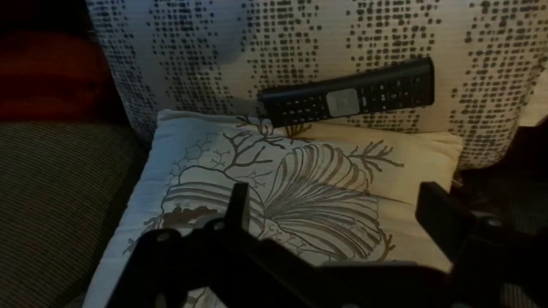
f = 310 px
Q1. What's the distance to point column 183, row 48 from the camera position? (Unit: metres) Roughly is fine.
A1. 0.39 metres

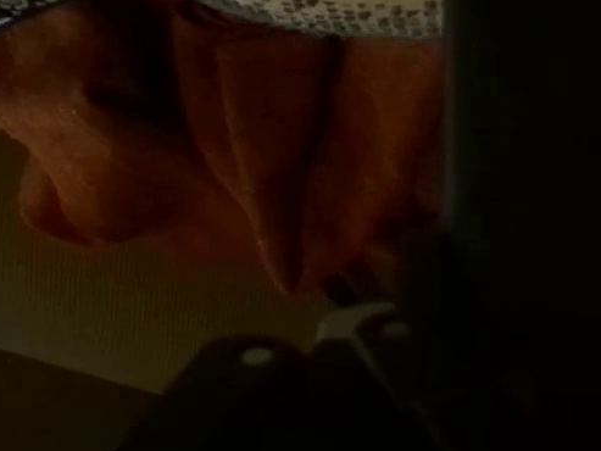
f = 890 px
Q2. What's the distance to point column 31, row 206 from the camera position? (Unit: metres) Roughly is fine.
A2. 0.79 metres

